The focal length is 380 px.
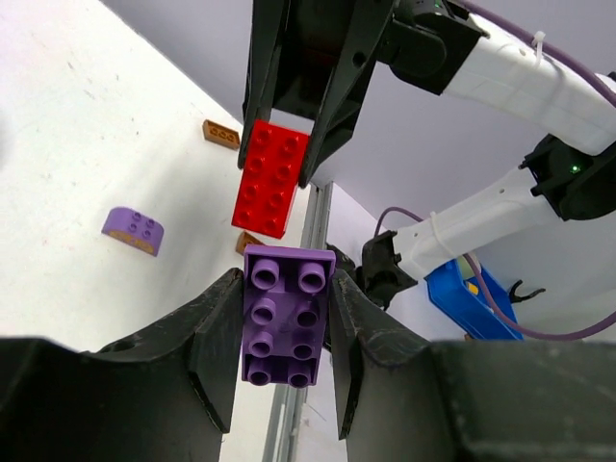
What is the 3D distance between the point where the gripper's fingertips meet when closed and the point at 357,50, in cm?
14.3

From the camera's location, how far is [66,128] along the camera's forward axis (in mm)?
424

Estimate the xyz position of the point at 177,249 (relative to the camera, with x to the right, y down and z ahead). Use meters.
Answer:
(-0.148, 0.018, 0.455)

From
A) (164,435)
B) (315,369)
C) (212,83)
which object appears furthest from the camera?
(212,83)

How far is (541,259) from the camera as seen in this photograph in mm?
1008

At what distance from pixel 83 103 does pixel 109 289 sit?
9.47 inches

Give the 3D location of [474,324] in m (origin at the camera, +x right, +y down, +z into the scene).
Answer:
(0.435, 0.226, 0.943)

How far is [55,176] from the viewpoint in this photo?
38.8cm

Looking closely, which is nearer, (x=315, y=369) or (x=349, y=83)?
(x=315, y=369)

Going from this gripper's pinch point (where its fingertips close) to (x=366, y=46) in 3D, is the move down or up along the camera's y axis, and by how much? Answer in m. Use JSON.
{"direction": "up", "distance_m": 0.124}

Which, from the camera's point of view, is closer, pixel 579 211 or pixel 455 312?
pixel 579 211

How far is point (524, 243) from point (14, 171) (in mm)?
1064

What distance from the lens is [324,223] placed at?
2.342 ft

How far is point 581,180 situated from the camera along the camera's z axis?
37.9 cm

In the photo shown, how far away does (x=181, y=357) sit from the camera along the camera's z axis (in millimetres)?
69

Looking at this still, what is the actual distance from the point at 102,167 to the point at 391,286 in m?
0.402

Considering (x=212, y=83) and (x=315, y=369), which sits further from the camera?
(x=212, y=83)

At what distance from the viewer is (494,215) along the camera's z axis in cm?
45.0

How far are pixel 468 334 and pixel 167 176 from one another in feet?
2.782

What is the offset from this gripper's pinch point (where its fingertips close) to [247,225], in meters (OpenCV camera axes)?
(-0.026, -0.022, 0.075)

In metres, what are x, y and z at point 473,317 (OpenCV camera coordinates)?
(0.423, 0.202, 0.922)

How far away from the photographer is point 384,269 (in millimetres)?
534

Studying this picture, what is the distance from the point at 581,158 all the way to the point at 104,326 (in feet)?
1.663

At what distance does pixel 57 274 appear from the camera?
0.345 m

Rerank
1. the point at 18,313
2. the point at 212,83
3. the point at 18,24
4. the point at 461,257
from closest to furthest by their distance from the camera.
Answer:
the point at 18,313
the point at 18,24
the point at 212,83
the point at 461,257

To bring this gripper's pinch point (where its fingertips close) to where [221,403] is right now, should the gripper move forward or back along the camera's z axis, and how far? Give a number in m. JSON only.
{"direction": "back", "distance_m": 0.049}

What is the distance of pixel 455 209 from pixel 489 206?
0.046 metres
